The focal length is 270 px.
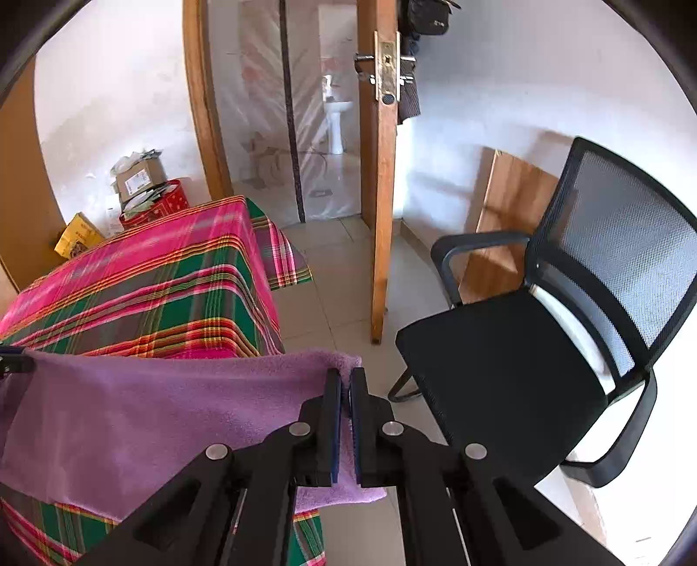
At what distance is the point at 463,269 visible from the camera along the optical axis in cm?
98.1

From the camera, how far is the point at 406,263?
1365mm

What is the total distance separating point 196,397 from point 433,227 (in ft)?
4.251

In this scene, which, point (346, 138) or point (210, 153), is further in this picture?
point (346, 138)

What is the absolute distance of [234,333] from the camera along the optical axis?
203 mm

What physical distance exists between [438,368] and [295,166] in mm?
1402

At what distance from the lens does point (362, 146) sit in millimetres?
1385

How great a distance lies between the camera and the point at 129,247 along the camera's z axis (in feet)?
1.021

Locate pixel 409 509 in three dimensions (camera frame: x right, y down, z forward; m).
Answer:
(0.015, 0.046, 0.046)

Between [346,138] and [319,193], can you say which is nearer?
[346,138]

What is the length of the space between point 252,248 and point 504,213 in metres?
0.754

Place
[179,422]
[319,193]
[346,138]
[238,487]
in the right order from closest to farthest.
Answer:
[238,487], [179,422], [346,138], [319,193]

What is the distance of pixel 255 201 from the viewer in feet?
4.860

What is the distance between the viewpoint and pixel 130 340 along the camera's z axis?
0.184m

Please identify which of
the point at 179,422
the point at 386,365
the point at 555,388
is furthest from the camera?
the point at 386,365

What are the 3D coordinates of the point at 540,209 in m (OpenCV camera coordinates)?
(0.550, -0.273, 0.572)

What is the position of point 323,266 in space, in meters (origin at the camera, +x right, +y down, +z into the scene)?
(-0.117, -0.205, 1.378)

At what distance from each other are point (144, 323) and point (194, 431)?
0.447 feet

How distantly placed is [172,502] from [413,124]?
144.9cm

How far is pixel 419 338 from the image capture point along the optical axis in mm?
562

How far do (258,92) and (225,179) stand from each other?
0.529 metres

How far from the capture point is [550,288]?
0.583 m

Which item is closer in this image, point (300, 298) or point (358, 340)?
point (358, 340)
